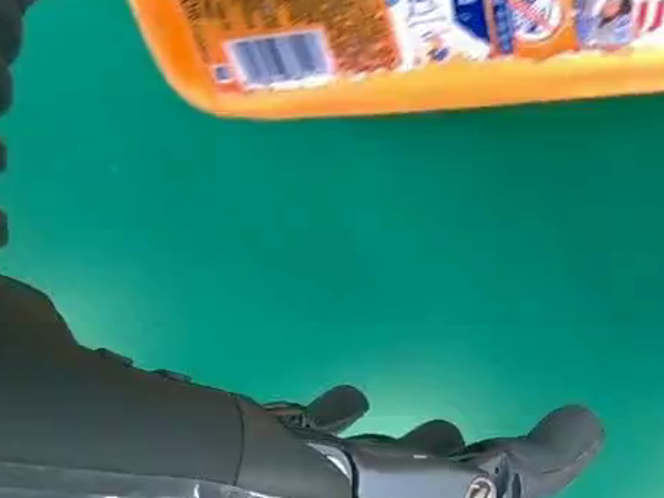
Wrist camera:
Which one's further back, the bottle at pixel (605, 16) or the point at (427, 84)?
Of the bottle at pixel (605, 16) and the point at (427, 84), the more distant from the viewpoint is the point at (427, 84).

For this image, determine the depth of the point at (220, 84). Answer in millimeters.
Seen from the camera, the point at (220, 84) lies at a depth of 202 mm.

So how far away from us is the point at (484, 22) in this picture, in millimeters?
Seen from the camera, the point at (484, 22) lies at a depth of 159 mm.

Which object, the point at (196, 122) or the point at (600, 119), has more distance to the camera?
Of the point at (196, 122) and the point at (600, 119), the more remote from the camera is the point at (196, 122).

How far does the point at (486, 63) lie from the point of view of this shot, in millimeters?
Looking through the camera, the point at (486, 63) is about 165 mm away.

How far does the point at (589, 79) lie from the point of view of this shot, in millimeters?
The point at (589, 79) has a depth from the camera of 159 mm.

